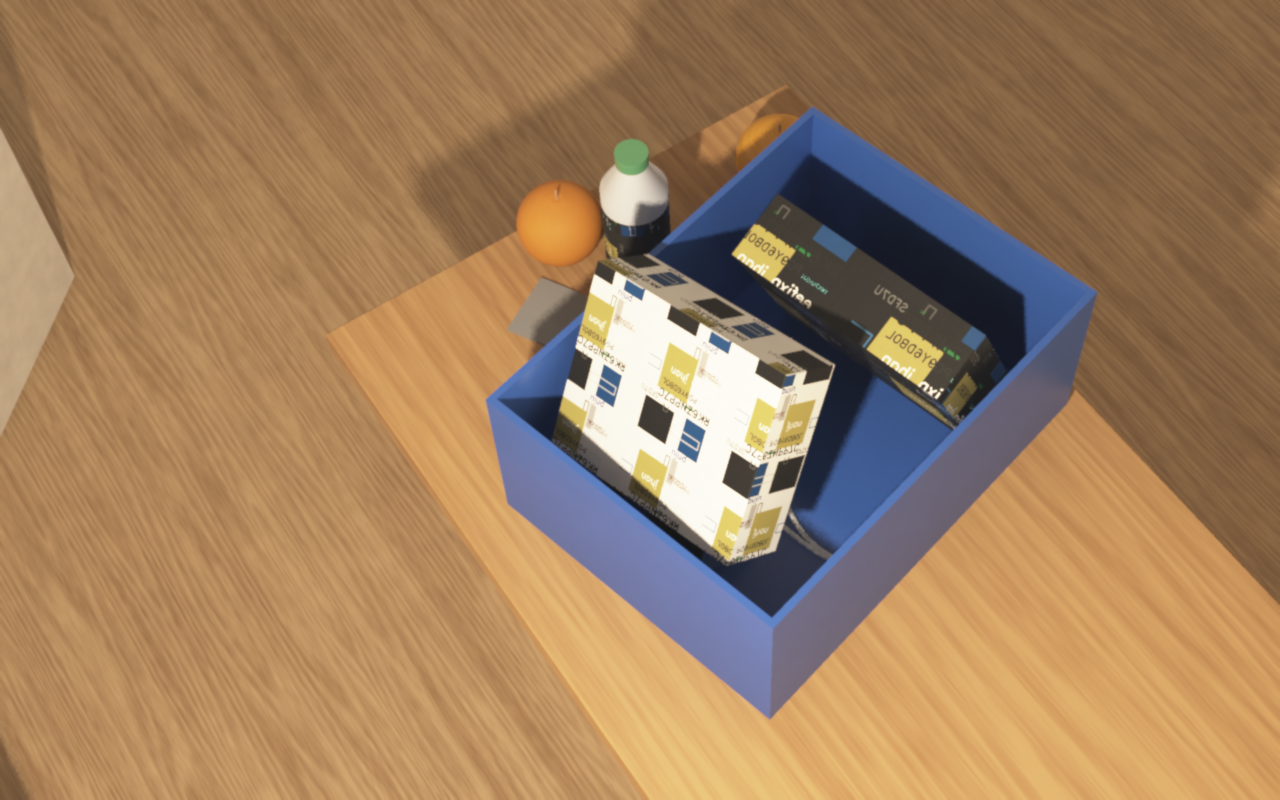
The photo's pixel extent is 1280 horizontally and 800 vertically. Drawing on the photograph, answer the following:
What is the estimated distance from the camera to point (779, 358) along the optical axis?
1.420m

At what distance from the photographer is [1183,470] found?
2.420 meters

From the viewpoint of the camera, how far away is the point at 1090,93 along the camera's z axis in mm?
2756

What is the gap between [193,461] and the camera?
2493 millimetres

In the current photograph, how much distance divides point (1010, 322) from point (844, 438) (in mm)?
175

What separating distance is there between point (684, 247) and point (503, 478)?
248 mm

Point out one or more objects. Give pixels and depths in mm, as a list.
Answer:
- box [690, 406]: 1464 mm
- tile [547, 312]: 1760 mm

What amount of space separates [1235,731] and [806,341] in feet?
1.636

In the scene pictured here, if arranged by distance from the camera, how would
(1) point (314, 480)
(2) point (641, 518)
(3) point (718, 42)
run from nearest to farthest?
(2) point (641, 518), (1) point (314, 480), (3) point (718, 42)

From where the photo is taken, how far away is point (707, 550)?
147.3 centimetres

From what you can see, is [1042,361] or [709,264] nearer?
[1042,361]

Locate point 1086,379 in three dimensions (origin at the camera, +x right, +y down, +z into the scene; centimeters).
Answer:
(58.3, -2.7, 249.8)

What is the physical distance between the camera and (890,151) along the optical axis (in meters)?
2.716

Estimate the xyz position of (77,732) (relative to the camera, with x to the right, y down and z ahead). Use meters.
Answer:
(-0.676, 0.399, 2.297)

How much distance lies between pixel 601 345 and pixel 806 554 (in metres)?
0.262

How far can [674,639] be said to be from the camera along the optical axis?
1578 millimetres

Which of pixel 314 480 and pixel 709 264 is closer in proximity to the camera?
pixel 709 264

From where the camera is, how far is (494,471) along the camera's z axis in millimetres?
1676
